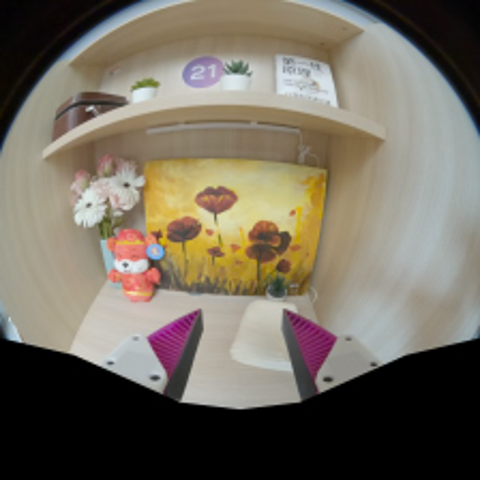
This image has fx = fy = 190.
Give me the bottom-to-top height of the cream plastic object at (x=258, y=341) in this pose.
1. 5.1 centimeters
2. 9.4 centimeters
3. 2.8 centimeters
1
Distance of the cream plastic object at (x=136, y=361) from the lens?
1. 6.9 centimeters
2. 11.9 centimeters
1
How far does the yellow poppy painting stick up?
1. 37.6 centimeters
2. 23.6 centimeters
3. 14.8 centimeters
1
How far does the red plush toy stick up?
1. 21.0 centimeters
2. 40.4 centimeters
1
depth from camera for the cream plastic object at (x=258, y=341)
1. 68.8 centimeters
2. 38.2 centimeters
2
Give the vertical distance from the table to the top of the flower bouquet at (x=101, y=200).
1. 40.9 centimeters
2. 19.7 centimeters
1
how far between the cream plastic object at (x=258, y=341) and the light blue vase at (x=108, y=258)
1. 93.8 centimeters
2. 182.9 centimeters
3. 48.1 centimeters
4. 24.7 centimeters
3
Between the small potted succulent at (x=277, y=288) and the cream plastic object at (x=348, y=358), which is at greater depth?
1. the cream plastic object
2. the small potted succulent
2
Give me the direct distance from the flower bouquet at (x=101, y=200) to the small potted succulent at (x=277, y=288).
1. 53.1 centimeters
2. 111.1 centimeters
1
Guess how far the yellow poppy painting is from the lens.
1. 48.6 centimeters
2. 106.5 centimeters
1
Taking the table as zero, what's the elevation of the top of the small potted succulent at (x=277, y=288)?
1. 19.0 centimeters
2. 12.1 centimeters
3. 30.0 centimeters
2
